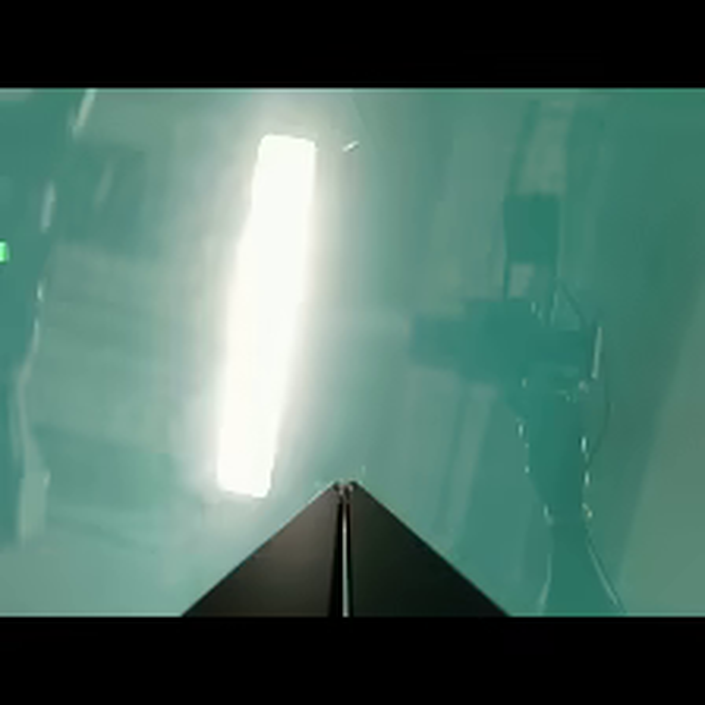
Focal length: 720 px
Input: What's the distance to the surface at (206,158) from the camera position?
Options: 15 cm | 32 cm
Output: 32 cm
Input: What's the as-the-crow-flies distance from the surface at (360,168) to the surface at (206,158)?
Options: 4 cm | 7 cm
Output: 7 cm
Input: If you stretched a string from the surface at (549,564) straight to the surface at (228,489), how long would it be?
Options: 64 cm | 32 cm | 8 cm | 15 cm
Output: 15 cm
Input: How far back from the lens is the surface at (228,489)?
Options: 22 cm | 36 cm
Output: 36 cm
